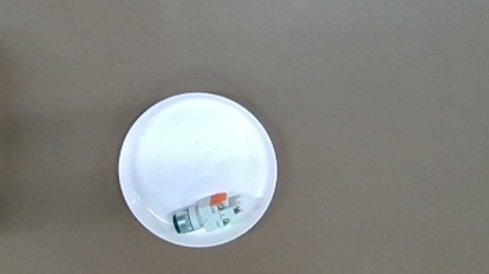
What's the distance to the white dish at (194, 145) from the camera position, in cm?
It's roughly 63.3 cm from the lens.
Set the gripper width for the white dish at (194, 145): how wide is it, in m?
Probably around 0.183 m.
